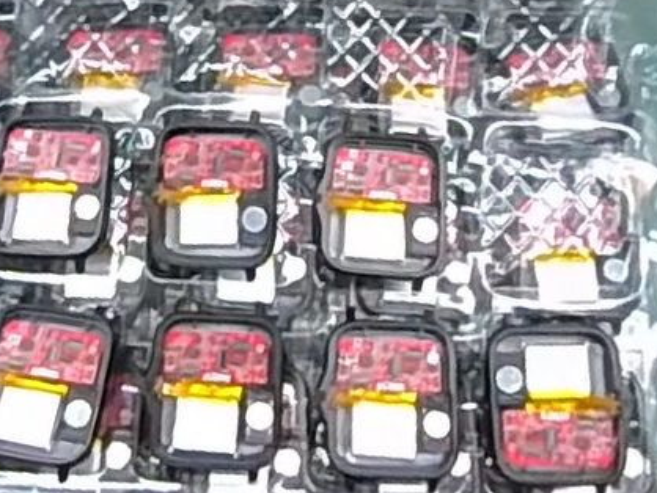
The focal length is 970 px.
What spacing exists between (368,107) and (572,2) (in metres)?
0.074

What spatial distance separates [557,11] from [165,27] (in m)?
0.126

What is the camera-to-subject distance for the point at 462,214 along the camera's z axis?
302 millimetres

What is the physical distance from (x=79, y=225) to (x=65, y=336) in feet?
0.108

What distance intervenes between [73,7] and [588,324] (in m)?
0.187

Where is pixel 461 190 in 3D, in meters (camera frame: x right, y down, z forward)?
(0.040, -0.018, 0.303)

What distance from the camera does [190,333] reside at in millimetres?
286

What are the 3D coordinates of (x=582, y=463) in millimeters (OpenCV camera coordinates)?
(70, 59, 287)

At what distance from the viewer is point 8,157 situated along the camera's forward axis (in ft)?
0.947

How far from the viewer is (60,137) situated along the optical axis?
0.952 feet

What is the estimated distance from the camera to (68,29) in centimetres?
30.3

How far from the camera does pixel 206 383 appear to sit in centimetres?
28.6

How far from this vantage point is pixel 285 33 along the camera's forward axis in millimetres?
308

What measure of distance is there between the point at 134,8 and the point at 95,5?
0.013 metres

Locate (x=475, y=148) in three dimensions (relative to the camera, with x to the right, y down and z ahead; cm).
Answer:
(4.5, -3.1, 30.6)

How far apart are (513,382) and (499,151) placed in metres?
0.070

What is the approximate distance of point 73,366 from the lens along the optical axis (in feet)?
0.933

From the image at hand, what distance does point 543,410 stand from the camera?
0.955ft
